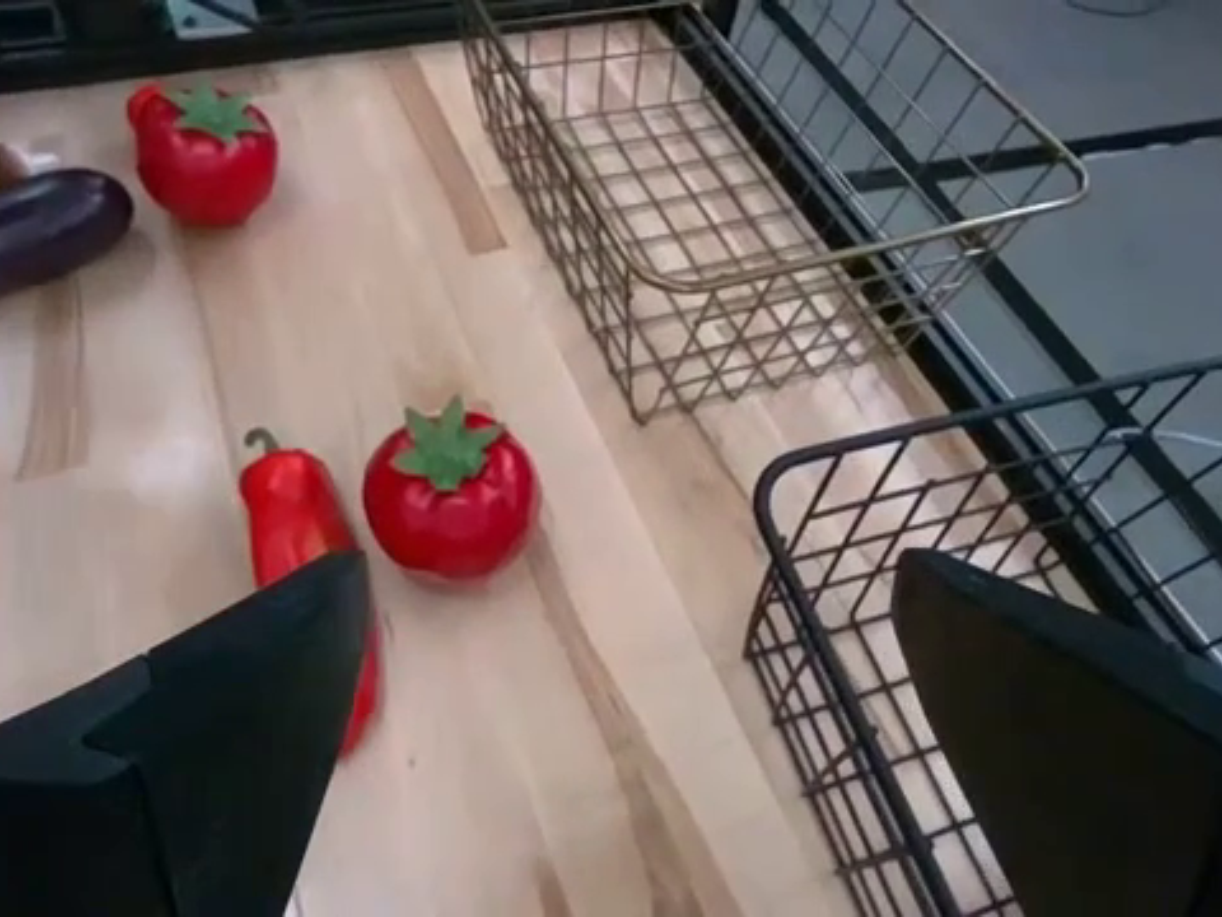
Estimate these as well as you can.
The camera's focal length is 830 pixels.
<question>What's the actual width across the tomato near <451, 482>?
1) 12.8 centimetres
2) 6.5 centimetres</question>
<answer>2</answer>
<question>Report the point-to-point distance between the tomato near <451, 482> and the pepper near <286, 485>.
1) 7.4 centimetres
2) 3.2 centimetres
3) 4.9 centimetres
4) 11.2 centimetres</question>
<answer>1</answer>
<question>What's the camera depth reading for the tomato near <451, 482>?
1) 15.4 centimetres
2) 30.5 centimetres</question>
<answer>2</answer>
